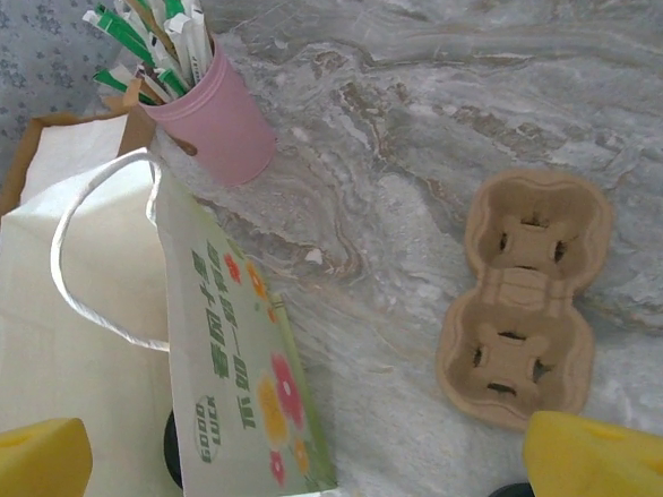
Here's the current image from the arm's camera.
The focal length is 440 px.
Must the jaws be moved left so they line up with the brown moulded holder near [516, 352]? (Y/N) N
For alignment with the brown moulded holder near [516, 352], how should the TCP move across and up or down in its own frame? right 18.1 centimeters, down 15.0 centimeters
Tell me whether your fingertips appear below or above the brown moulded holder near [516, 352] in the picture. below
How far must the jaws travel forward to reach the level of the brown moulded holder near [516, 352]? 23.6 centimeters
